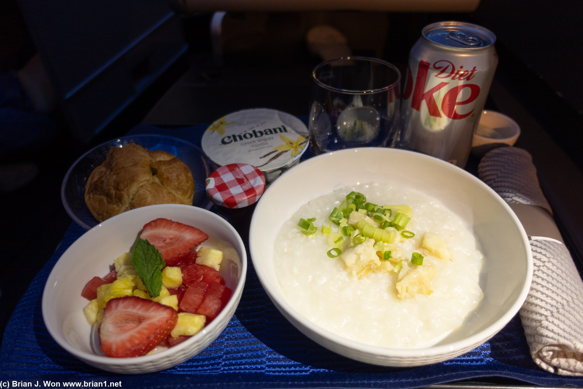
If I drew a straight line from the white bowl of congee seen at (389, 255) to the drinking glass seen at (353, 104), how long would it be? Round it.
Answer:
13 cm
Depth of the drinking glass seen at (353, 104) from the viewer? Round it.
Answer:
33 cm
how far away is the spot at pixel (129, 192) from the camera in this shot
Round it.
Answer:
29 cm
Need the closer of the diet coke can seen at (447, 89) and the blue plate seen at (147, 142) to the camera.
Answer:
the diet coke can
how far is it the chobani yogurt cup seen at (256, 140) to the blue plate seen at (147, 142)
Round it.
Answer:
10 cm
